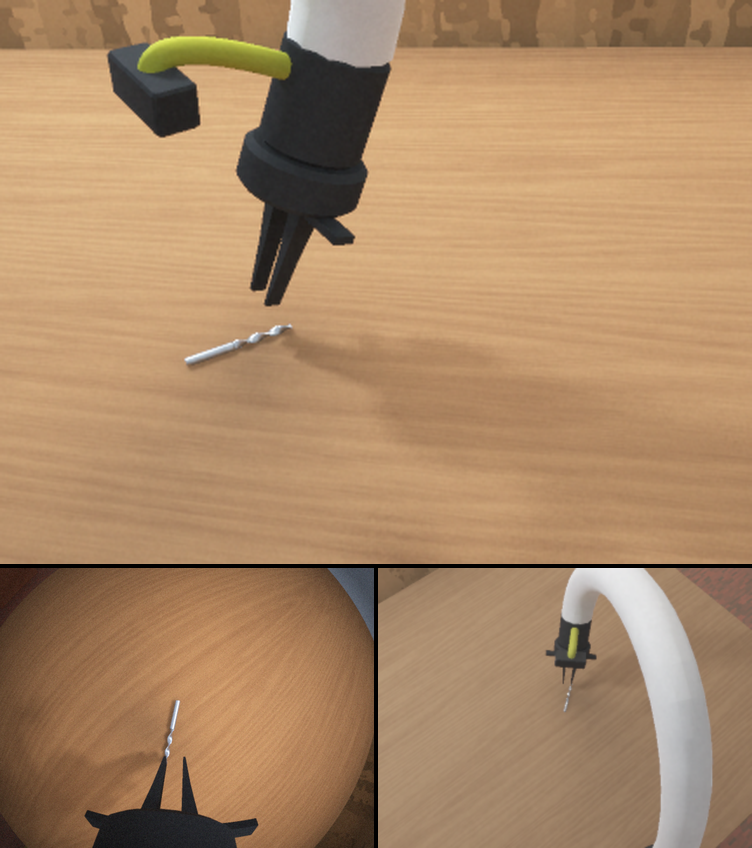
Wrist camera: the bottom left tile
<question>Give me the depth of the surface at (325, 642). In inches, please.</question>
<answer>8.7in</answer>
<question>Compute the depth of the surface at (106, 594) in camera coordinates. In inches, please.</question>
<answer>6.5in</answer>
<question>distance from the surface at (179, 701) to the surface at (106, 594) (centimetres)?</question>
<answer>19.6cm</answer>
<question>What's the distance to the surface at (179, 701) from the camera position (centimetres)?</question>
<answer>16.3cm</answer>
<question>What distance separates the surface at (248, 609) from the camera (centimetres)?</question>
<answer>19.4cm</answer>
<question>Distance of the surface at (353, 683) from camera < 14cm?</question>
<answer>No</answer>
